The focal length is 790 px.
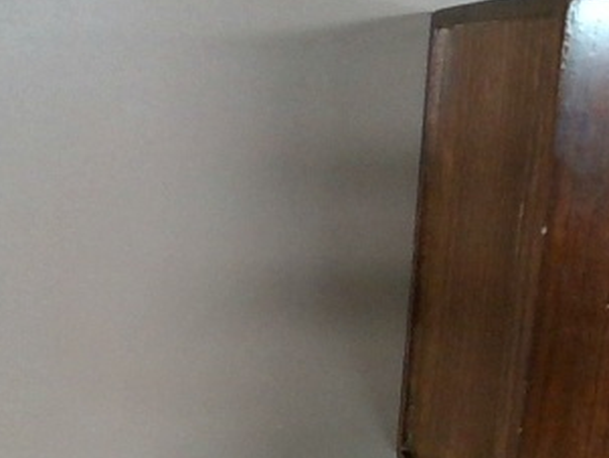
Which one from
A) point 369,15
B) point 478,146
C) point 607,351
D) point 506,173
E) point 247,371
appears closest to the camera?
point 607,351

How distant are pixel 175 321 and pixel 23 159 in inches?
6.69

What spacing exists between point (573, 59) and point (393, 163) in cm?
22.6

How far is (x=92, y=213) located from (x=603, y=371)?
358mm

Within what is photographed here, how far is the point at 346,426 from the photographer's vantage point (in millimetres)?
643

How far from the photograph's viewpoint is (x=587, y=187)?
0.399 metres

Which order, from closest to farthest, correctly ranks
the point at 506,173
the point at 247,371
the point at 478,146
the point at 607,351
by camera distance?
the point at 607,351, the point at 506,173, the point at 478,146, the point at 247,371

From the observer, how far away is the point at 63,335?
59.5 centimetres

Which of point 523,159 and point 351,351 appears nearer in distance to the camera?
point 523,159

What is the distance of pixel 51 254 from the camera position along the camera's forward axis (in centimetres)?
58.1

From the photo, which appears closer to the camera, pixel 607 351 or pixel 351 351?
pixel 607 351

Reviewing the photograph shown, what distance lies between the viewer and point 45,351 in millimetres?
596

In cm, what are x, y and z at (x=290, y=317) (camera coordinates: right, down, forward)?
(-1.2, 6.9, 61.7)

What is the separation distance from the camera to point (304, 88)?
0.582 m

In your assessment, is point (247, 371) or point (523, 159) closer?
point (523, 159)

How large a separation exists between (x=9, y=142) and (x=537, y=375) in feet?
1.277

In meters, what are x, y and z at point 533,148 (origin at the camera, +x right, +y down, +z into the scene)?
(0.112, -0.040, 0.414)

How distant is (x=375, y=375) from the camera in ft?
2.090

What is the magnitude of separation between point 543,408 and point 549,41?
7.19 inches

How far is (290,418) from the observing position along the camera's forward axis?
25.00 inches

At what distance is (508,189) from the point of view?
1.450 ft

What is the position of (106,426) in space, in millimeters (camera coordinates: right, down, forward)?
(-160, 160, 616)

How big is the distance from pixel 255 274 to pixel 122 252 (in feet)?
0.341
